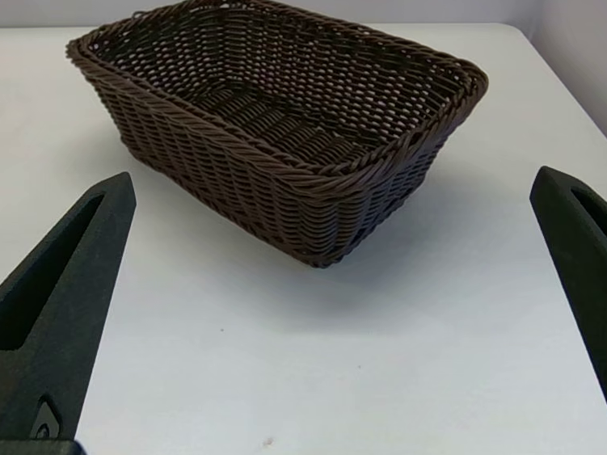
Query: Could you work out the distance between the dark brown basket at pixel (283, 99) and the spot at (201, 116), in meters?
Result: about 0.193 m
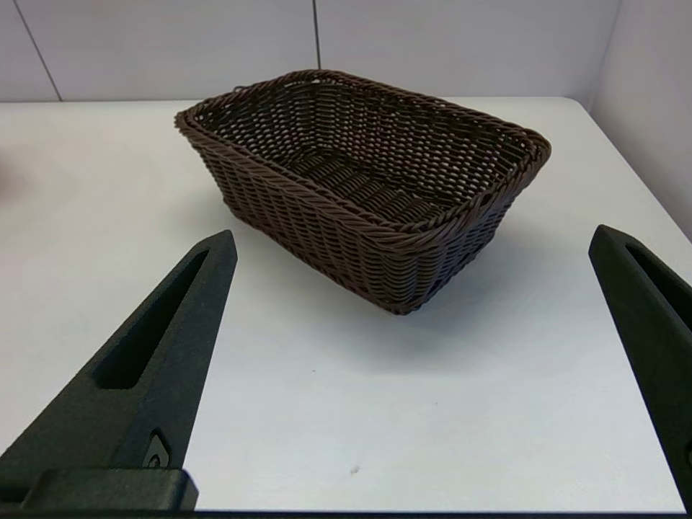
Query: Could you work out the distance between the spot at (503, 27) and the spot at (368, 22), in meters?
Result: about 0.193 m
